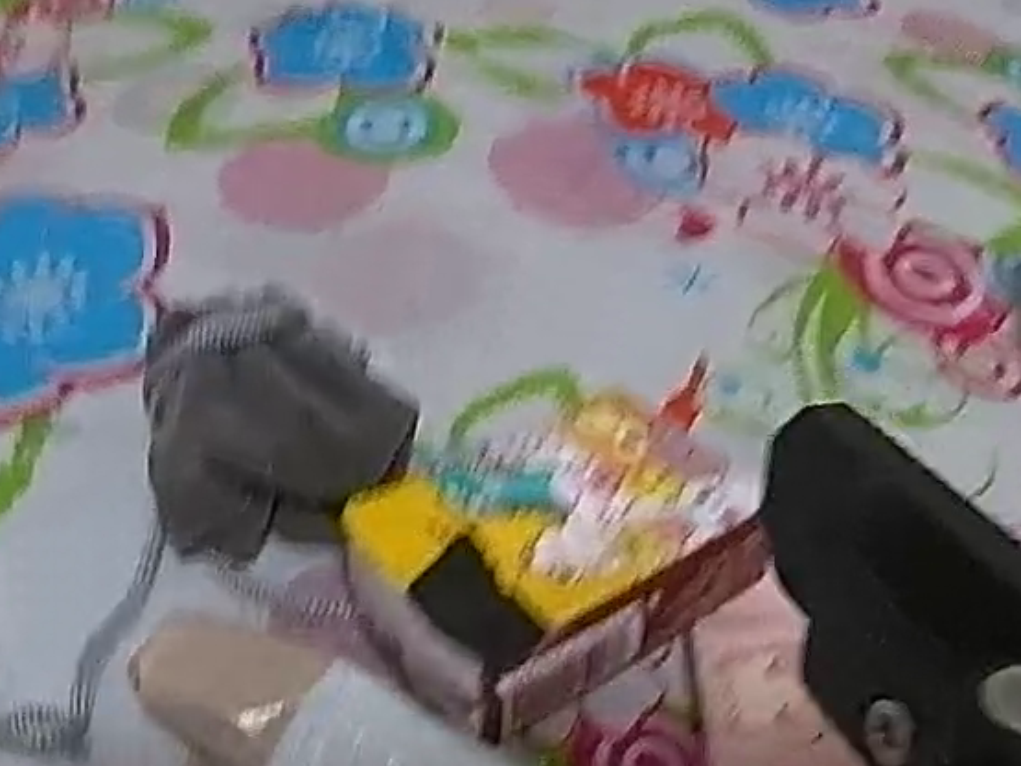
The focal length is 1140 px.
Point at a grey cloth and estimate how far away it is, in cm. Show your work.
Pixel: (262, 431)
Edges: (149, 449), (398, 392)
Apparent size = √((398 - 149)² + (449 - 392)²) = 255 px
Real size ≈ 5.5 cm
Distance = focal length · real size / apparent size = 1140 · 5.5 / 255 = 24.6 cm
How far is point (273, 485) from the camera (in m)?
0.223
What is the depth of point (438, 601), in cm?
19.6
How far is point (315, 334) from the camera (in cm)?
25.1
